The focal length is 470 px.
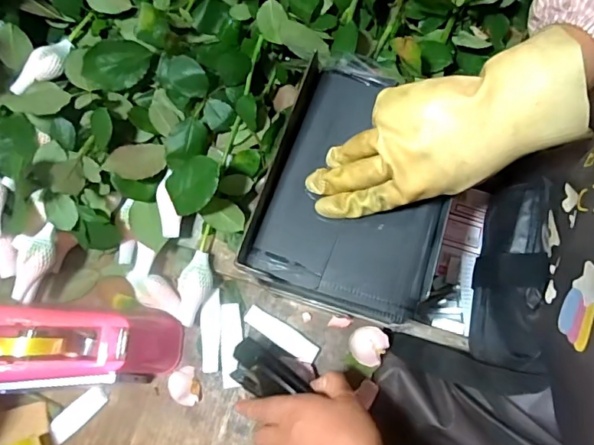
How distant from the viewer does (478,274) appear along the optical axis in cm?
47.3

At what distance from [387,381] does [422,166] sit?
27.4cm

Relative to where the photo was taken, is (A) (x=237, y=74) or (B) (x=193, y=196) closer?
(B) (x=193, y=196)

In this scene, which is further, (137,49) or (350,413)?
(137,49)

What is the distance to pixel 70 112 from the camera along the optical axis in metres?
0.518

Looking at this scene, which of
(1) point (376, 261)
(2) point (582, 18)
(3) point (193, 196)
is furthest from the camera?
(3) point (193, 196)

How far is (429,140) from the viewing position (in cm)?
33.7

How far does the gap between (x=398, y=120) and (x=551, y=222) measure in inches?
5.17

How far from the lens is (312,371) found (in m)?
0.520

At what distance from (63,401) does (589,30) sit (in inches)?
23.61

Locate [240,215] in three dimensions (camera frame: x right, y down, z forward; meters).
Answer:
(-0.058, -0.009, 0.515)

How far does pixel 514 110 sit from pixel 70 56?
461mm

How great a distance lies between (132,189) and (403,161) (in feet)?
0.978

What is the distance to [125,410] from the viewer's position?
53.2 centimetres

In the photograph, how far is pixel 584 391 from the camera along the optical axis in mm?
246

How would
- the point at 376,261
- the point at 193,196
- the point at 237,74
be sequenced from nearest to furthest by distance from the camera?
the point at 376,261 < the point at 193,196 < the point at 237,74

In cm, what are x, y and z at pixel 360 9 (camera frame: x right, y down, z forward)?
(6.9, -23.1, 49.6)

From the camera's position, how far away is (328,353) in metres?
0.530

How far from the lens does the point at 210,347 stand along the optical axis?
0.534m

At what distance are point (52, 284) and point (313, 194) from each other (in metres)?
0.343

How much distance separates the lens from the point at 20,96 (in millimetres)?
511

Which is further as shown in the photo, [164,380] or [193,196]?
[164,380]

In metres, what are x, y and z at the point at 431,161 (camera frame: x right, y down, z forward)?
(0.100, -0.045, 0.341)
